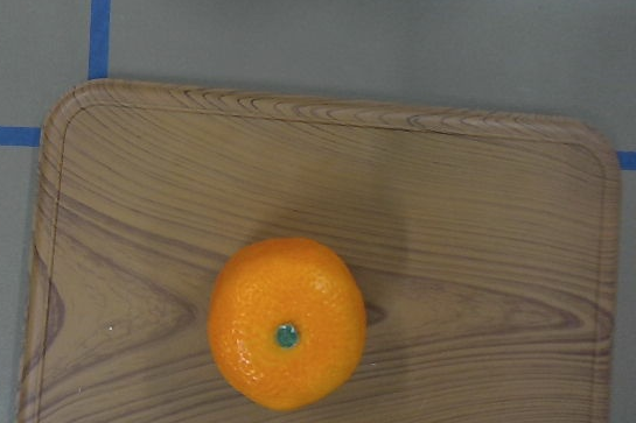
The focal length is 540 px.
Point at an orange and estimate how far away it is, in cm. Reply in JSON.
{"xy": [287, 315], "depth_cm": 22.3}
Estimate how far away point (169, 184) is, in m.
0.275
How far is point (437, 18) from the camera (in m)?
0.295
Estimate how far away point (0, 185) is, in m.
0.283
